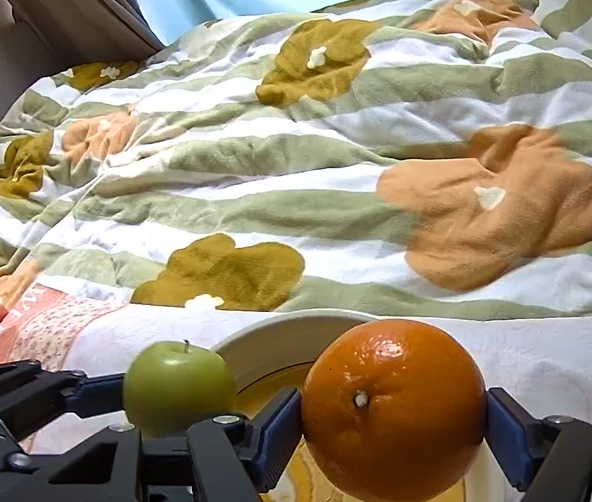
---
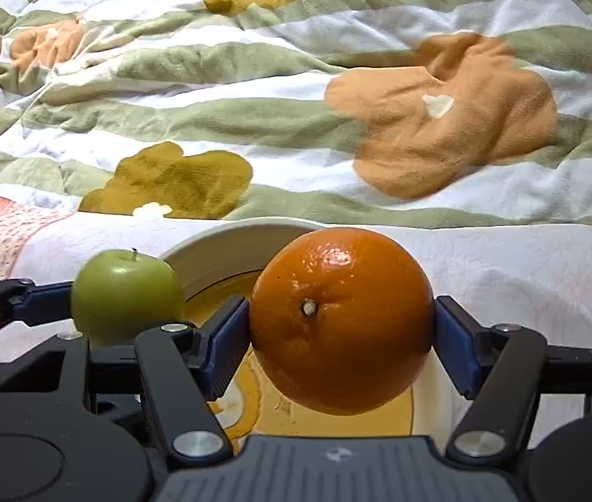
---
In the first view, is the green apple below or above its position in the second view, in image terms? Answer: Below.
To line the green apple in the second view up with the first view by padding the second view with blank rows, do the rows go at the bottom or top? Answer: Top.
